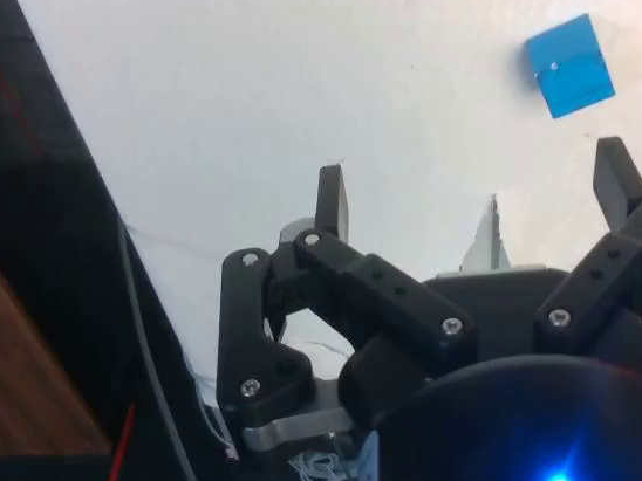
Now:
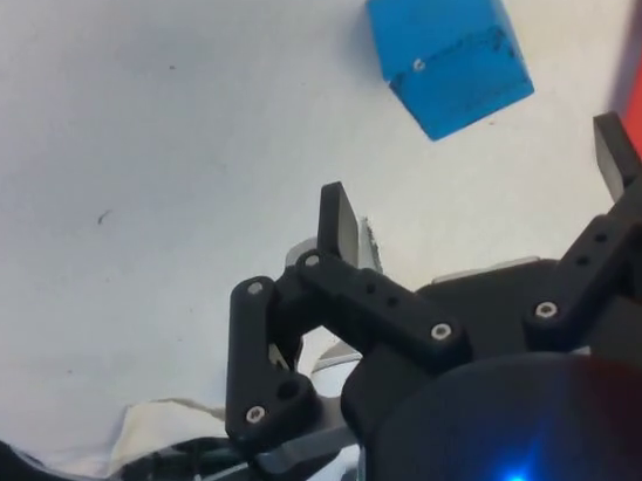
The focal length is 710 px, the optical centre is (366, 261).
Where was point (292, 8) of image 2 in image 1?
[485, 40]
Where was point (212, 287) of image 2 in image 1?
[381, 237]
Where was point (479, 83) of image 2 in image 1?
[585, 83]
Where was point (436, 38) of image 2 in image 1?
[565, 54]
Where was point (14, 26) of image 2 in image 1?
[343, 30]
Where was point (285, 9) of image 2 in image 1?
[481, 40]
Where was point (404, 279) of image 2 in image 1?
[510, 257]
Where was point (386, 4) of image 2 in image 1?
[538, 41]
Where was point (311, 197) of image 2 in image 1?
[464, 172]
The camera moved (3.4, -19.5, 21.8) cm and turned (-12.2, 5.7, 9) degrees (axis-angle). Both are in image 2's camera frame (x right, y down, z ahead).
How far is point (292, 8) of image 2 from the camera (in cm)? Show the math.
Same point in image 1: (485, 40)
Lens distortion: small
Corrected for the turn = (485, 40) rotated by (12.2, -5.7, -9) degrees = (370, -149)
Disparity in y = -149 - 8 = -157 px
Pixels from centre = -149 - 261 = -410 px
Depth = (focal length · move down - pixels from centre · move ahead) / disparity = (710 · (-19.5) - (-410) · 21.8) / (-157) = (-13845 - (-8938)) / (-157) = -4907 / (-157) = 31.3 cm
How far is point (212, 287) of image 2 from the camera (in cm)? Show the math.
Same point in image 1: (381, 237)
Lens distortion: small
Corrected for the turn = (381, 237) rotated by (12.2, -5.7, -9) degrees = (293, 86)
Disparity in y = 86 - 287 = -201 px
Pixels from centre = 86 - 261 = -175 px
Depth = (focal length · move down - pixels from centre · move ahead) / disparity = (710 · (-19.5) - (-175) · 21.8) / (-201) = (-13845 - (-3815)) / (-201) = -10030 / (-201) = 49.9 cm
